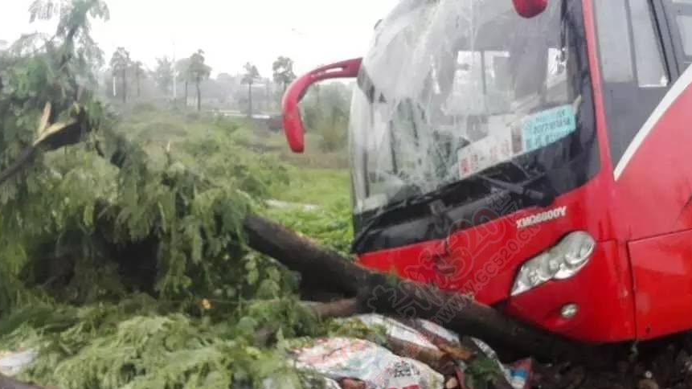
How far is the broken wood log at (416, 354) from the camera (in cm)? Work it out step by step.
Endpoints: (386, 339), (455, 370)
Actual span: about 36.3 cm
Span in pixels = sqrt((455 - 386)^2 + (370 - 339)^2) = 76 px
Focal length: about 890 px
Distance = focal length * actual span / span in pixels = 890 * 36.3 / 76 = 425.1 cm
